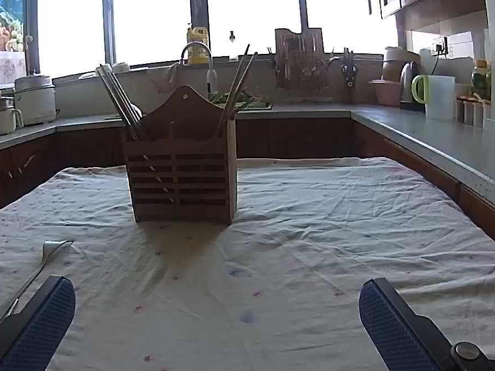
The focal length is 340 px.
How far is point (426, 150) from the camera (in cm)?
60.3
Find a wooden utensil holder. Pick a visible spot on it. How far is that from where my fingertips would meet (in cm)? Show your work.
Where the fingertips would meet: pixel (217, 273), depth ≈ 12.9 cm
Wooden utensil holder: pixel (178, 180), depth ≈ 45.7 cm
Ahead = object depth - fingertip depth = 45.7 - 12.9 = 32.8 cm
Right of the fingertips ≈ -5.0 cm
Down from the fingertips ≈ -3.5 cm
Straight-line distance = √(ahead² + right² + down²) = √(32.8² + (-5.0)² + (-3.5)²) = 33.4 cm
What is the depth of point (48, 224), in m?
0.48
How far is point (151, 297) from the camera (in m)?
0.30
